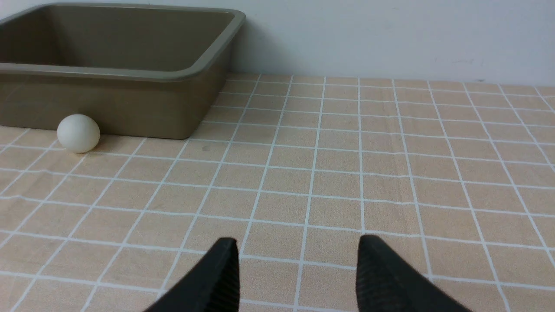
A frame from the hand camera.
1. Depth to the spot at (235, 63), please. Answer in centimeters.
approx. 60.0cm
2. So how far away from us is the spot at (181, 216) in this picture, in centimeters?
approx. 34.5cm
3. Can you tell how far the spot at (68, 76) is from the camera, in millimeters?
approx. 384mm
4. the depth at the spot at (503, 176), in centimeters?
approx. 39.1cm
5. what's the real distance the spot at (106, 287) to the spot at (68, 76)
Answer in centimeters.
approx. 21.6cm
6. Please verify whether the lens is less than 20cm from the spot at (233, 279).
yes
